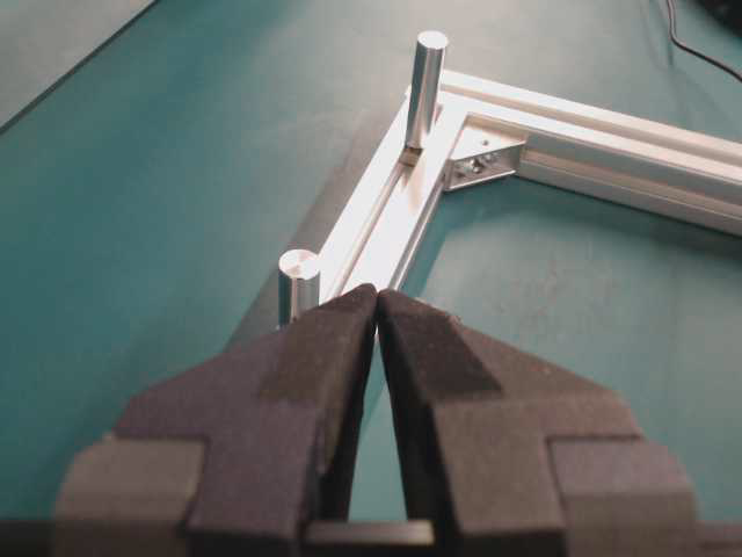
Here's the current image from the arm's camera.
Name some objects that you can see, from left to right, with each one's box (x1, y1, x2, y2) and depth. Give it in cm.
1. silver metal cylinder: [278, 249, 320, 326]; 20.7 cm
2. metal corner bracket: [320, 71, 742, 303]; 36.3 cm
3. silver metal cylinder: [406, 30, 449, 150]; 30.3 cm

